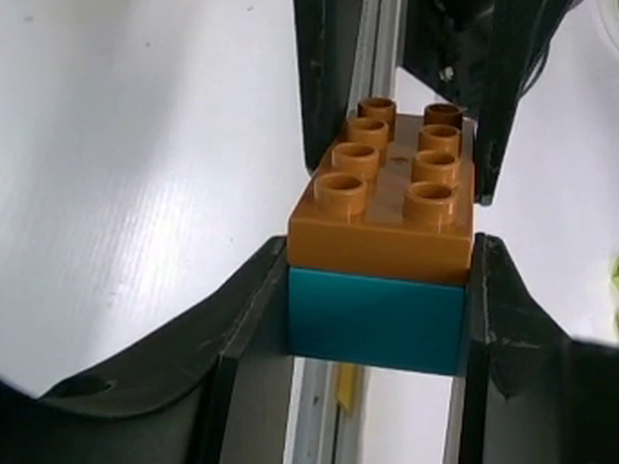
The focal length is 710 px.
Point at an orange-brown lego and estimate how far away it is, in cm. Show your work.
Position in the image: (383, 212)
Endpoints: (312, 179), (472, 198)
Size in the image = √((472 - 312)² + (198 - 179)²) = 161 px
Physical size ≈ 3.2 cm
Depth = focal length · physical size / size in the image = 710 · 3.2 / 161 = 14.1 cm
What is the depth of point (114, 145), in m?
0.35
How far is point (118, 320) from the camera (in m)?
0.33
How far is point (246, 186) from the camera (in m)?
0.41
